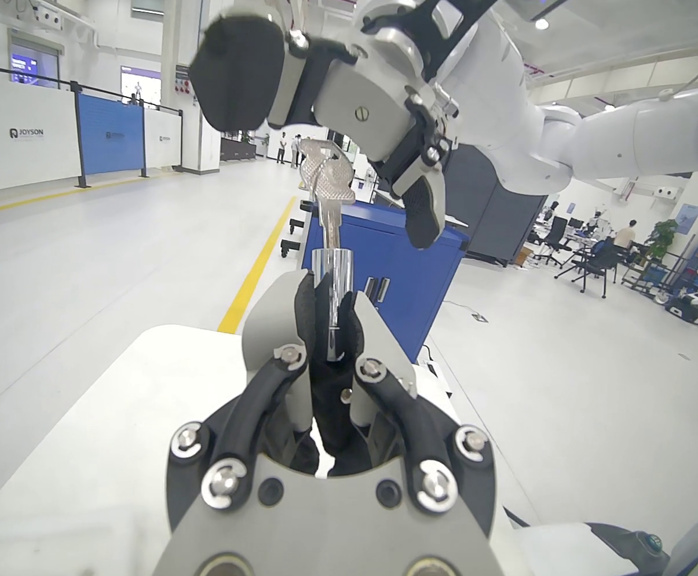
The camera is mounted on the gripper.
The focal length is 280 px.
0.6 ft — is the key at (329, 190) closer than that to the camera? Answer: yes
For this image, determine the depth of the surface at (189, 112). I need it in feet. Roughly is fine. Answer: about 16 ft
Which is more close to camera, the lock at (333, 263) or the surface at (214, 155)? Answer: the lock at (333, 263)
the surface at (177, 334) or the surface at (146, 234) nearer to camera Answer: the surface at (177, 334)
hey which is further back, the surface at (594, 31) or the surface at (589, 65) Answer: the surface at (589, 65)
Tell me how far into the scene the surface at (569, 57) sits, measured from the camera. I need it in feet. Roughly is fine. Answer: about 17 ft
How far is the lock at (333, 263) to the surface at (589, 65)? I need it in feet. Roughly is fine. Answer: about 25 ft
